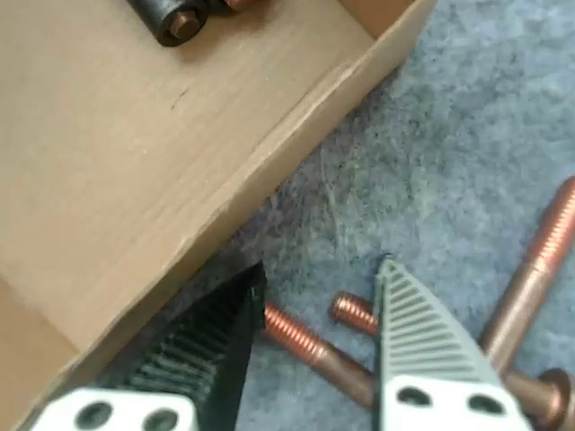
[INFO] true distance the grey carpet at x=467, y=136 to the surface at x=301, y=353 (cm): 8.1
[INFO] estimated depth of the surface at x=431, y=184 (cm): 12.1
[INFO] the grey carpet at x=467, y=136 depth from viewpoint (cm): 11.9
[INFO] the surface at x=301, y=353 camera distance (cm): 12.1
[INFO] which nearer the surface at x=318, y=343 or the surface at x=359, y=68: surface at x=359, y=68
